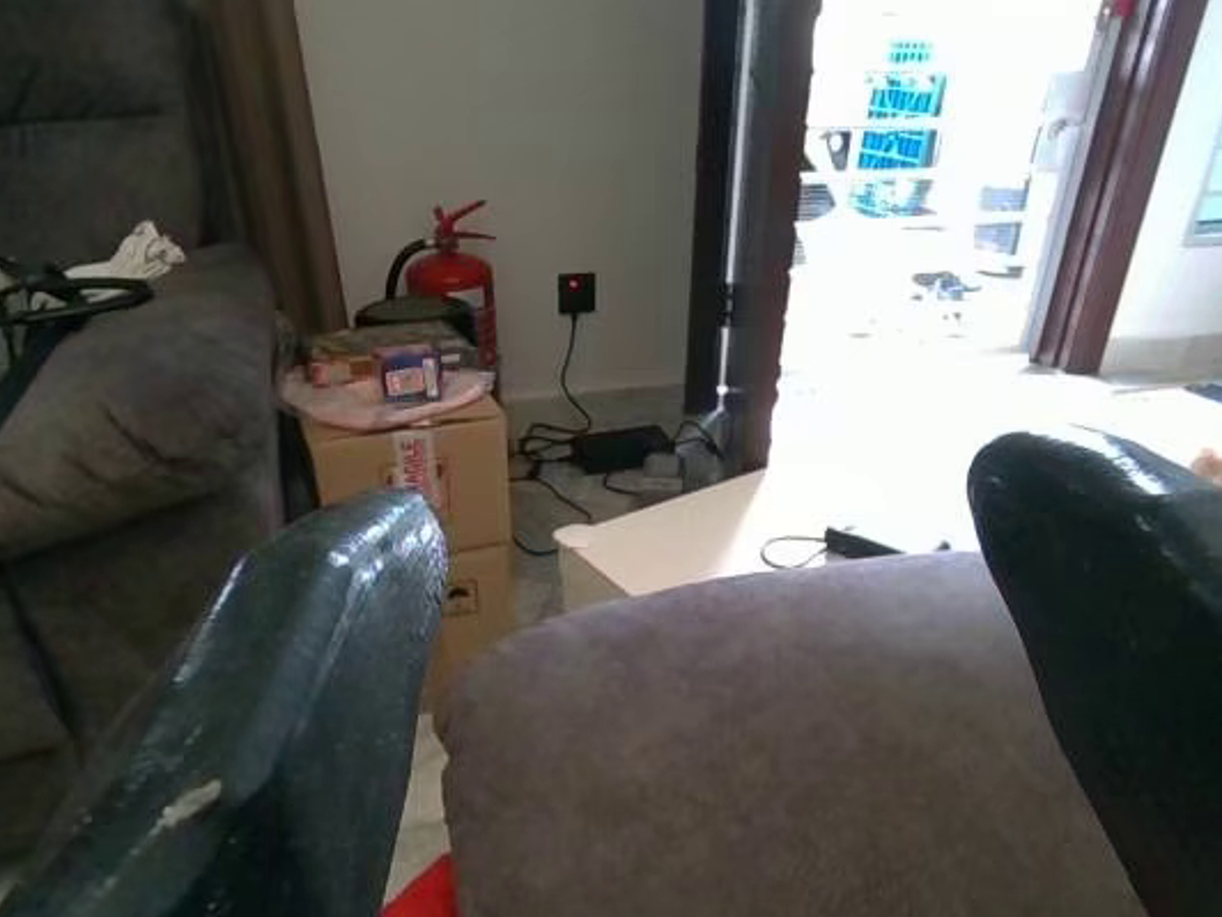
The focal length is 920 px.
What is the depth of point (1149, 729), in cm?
7.3
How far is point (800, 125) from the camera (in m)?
0.96
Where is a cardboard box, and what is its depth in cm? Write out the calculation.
Position in the image: (453, 458)
Endpoints: (319, 494), (506, 471)
Apparent span = √((506 − 319)² + (494 − 471)²) = 188 px
Actual span ≈ 21.8 cm
Distance from the camera = focal length × actual span ÷ apparent span = 920 × 21.8 ÷ 188 = 106.7 cm
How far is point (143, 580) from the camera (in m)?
0.85
